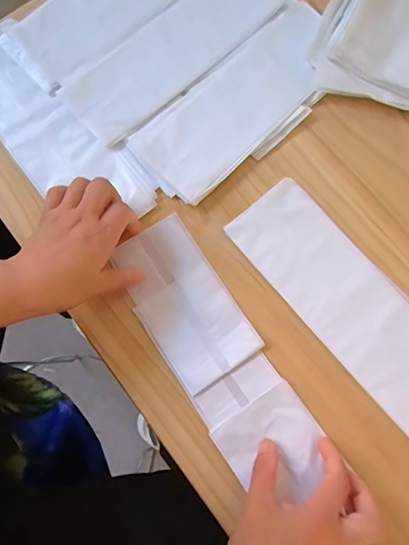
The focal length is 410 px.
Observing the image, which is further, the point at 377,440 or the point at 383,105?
the point at 383,105

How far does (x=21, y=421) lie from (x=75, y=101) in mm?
344

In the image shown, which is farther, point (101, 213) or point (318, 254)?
point (318, 254)

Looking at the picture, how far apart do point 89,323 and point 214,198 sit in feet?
0.559

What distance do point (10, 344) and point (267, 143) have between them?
0.662 metres

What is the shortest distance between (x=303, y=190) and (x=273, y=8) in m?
0.212

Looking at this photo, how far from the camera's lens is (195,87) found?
16.92 inches

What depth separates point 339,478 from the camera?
0.331 m

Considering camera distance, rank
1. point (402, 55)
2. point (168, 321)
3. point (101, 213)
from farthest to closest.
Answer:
point (402, 55) → point (168, 321) → point (101, 213)

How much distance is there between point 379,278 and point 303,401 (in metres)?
0.134

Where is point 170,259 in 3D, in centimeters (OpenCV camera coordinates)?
(-3.3, -1.2, 39.4)

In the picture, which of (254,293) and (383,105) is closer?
(254,293)

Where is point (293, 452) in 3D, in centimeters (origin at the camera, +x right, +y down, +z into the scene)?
(7.5, 15.5, 36.9)

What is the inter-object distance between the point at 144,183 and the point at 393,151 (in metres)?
0.256

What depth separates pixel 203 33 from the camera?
1.449ft

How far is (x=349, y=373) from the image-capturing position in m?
0.391

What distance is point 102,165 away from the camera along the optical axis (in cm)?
40.7

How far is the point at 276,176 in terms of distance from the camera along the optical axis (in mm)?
421

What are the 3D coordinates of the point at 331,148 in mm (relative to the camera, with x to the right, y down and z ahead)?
(128, -127, 433)

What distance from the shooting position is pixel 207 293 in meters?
0.390

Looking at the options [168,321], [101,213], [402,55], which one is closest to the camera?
[101,213]

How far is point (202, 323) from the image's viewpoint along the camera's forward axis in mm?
386

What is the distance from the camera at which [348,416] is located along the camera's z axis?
37.5 centimetres
